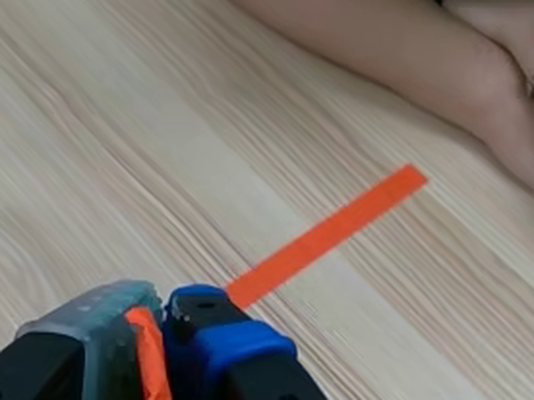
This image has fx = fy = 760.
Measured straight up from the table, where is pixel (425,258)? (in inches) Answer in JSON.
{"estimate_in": 0.0}
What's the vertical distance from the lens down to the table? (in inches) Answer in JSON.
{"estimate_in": 16.2}
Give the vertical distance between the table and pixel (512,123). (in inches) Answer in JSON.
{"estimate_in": 1.3}
